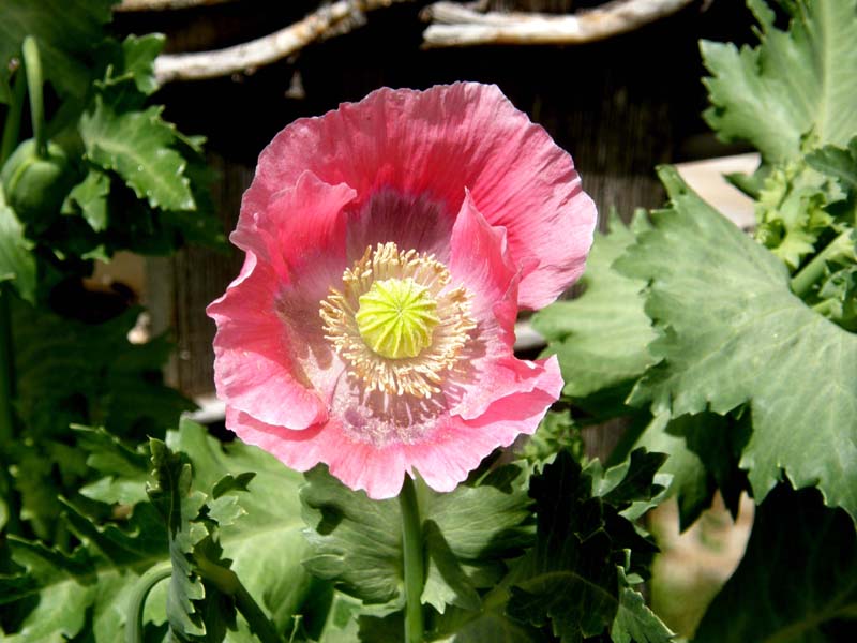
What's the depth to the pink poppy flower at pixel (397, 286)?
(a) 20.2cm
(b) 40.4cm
(b) 40.4cm
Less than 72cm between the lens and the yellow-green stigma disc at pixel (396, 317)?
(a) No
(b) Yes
(b) Yes
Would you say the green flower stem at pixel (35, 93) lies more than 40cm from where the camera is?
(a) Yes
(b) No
(a) Yes
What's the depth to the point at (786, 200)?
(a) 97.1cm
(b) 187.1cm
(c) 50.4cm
(c) 50.4cm
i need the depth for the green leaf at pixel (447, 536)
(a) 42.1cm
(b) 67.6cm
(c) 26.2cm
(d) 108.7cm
(a) 42.1cm
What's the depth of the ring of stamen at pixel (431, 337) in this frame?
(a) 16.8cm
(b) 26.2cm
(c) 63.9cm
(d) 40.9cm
(d) 40.9cm
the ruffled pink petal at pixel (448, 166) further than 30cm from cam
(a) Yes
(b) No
(a) Yes
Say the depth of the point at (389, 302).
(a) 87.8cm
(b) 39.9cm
(b) 39.9cm
